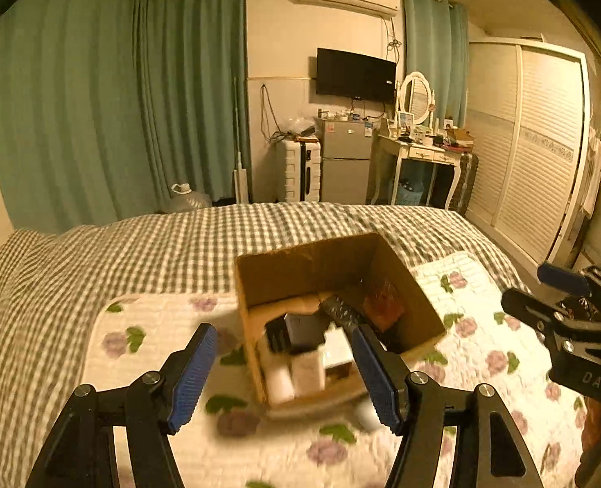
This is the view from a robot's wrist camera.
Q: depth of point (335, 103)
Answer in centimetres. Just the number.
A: 192.8
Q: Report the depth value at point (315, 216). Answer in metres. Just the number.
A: 0.571
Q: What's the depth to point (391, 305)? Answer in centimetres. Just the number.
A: 34.3
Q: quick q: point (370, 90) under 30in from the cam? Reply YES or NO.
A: NO
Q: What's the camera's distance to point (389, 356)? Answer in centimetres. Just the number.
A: 8.8
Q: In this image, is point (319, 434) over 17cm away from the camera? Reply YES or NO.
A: YES
